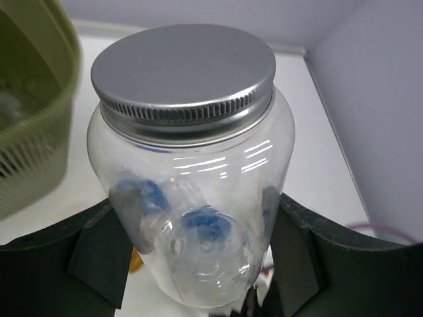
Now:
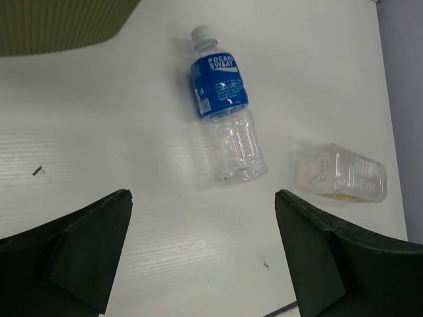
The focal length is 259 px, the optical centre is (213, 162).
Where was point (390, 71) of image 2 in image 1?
[329, 108]
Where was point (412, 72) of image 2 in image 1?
[346, 107]
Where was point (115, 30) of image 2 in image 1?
[55, 184]
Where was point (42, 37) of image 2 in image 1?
[2, 213]
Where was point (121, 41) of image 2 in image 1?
[65, 186]
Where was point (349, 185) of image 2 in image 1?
hidden
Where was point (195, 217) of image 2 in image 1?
[142, 301]
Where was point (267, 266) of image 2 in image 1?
out of view
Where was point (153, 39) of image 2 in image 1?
[89, 174]
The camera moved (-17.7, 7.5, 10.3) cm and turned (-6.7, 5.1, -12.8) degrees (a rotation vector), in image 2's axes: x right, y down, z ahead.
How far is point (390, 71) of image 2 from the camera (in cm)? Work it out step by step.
In image 1: (329, 108)
Lens distortion: small
Corrected for the turn = (329, 108) rotated by (6.7, -5.1, 12.8) degrees = (317, 103)
Parallax in x = 317 - 390 = -73 px
Pixels from centre = 317 - 213 = 104 px
Depth = (focal length * move right - pixels from centre * move ahead) / parallax = (259 * (-17.7) - 104 * 10.3) / (-73) = (-4584.3 - 1071.2) / (-73) = -5655.5 / (-73) = 77.5 cm
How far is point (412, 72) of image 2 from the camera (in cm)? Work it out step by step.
In image 1: (346, 107)
Lens distortion: small
Corrected for the turn = (346, 107) rotated by (6.7, -5.1, 12.8) degrees = (333, 106)
Parallax in x = 333 - 412 = -79 px
Pixels from centre = 333 - 213 = 120 px
Depth = (focal length * move right - pixels from centre * move ahead) / parallax = (259 * (-17.7) - 120 * 10.3) / (-79) = (-4584.3 - 1236) / (-79) = -5820.3 / (-79) = 73.7 cm
